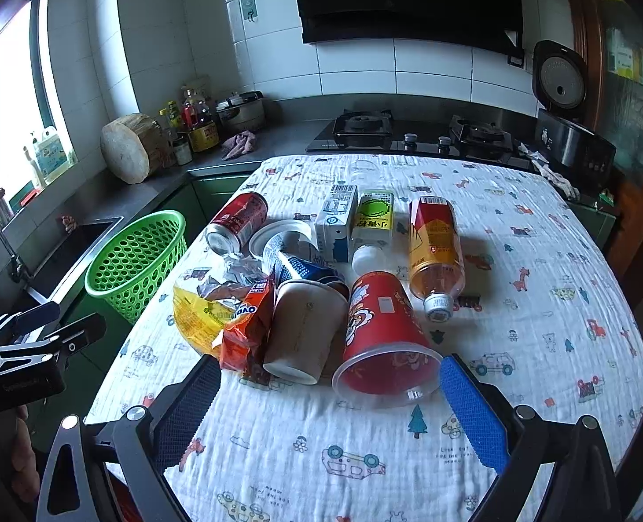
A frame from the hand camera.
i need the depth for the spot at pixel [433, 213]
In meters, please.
The spot at pixel [433, 213] sits about 0.320 m away.
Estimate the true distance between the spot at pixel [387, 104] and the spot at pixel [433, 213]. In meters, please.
I'd say 0.935 m.
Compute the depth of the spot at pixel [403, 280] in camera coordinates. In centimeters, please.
Roughly 33.1 cm.
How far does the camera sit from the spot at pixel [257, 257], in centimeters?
It's 37.8 cm away.
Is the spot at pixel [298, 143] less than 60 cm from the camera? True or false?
false
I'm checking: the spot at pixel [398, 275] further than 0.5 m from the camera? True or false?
false
